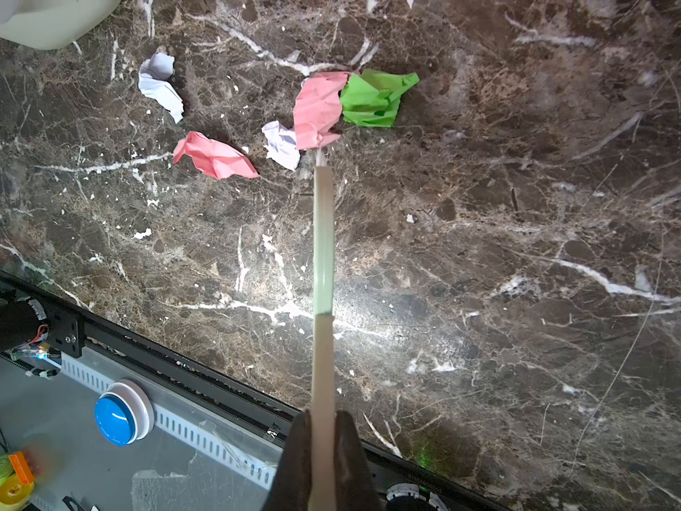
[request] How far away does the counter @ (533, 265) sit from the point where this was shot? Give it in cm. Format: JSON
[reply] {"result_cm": 24.2}
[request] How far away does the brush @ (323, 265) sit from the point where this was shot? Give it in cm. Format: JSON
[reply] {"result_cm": 9.8}
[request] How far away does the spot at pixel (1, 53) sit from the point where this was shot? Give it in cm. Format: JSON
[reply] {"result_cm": 36.3}
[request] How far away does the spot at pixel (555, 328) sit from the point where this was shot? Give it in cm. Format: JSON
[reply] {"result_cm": 24.5}
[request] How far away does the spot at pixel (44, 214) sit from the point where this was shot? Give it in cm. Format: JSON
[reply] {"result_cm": 39.3}
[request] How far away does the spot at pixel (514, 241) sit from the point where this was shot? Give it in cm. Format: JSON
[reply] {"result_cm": 24.3}
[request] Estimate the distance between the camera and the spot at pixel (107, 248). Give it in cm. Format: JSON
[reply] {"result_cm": 36.9}
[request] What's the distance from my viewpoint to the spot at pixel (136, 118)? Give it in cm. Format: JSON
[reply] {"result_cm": 32.2}
